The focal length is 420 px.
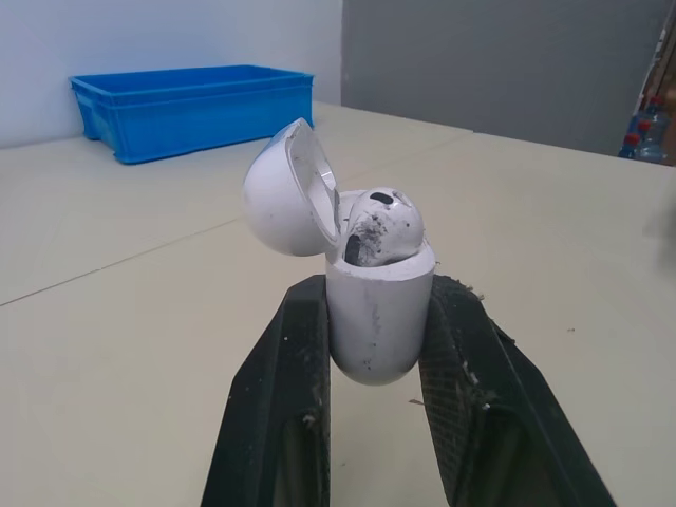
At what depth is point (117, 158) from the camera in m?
0.497

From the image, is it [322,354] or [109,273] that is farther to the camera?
[109,273]

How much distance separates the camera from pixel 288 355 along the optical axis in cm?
6.5

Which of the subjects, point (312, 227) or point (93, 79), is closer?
point (312, 227)

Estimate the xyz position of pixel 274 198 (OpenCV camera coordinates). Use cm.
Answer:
(-1.0, -0.9, 6.7)

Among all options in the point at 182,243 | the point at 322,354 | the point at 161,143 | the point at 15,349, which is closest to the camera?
the point at 322,354

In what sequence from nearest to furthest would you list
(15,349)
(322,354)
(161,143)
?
1. (322,354)
2. (15,349)
3. (161,143)

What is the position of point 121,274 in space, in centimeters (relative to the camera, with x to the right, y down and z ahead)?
(-15.2, 1.4, 29.1)

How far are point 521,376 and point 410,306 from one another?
21 mm

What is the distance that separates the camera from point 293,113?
0.624 metres

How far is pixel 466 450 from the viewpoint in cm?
6.3

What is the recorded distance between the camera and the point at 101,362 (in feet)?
0.705

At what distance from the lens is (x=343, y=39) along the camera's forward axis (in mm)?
949

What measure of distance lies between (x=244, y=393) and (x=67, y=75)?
691mm

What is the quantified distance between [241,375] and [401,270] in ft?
0.102

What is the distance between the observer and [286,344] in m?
0.066

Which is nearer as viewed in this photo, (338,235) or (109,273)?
(338,235)

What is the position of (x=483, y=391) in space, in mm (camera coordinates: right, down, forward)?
(21, 20, 61)

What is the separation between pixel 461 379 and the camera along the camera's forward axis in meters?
0.063

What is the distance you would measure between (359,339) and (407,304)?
0.011 metres

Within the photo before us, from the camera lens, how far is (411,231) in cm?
7.3
